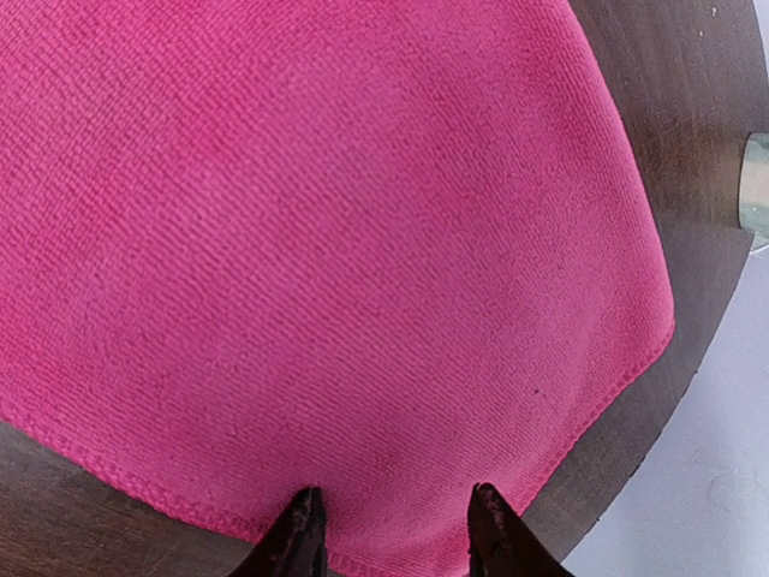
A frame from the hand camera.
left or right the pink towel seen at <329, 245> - left
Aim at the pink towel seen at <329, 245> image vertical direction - up
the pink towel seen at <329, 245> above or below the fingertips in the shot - above
